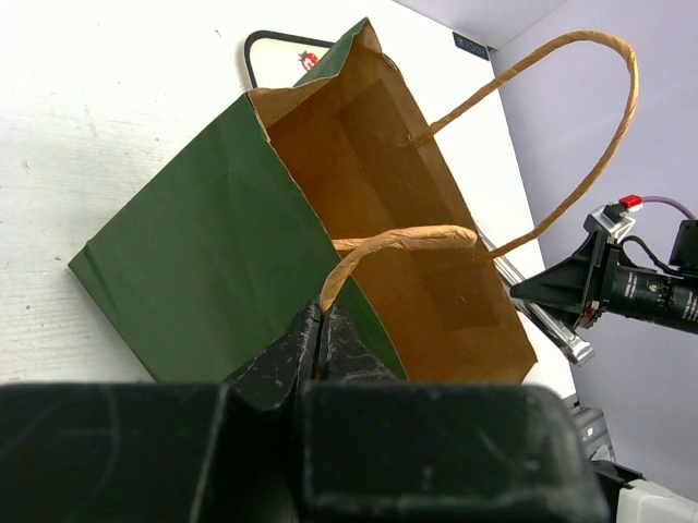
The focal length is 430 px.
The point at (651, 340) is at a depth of 71.0 cm.
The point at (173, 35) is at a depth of 45.1 cm.
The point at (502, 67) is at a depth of 88.4 cm.
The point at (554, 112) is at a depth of 80.7 cm.
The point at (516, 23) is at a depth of 81.8 cm.
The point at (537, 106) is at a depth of 83.2 cm.
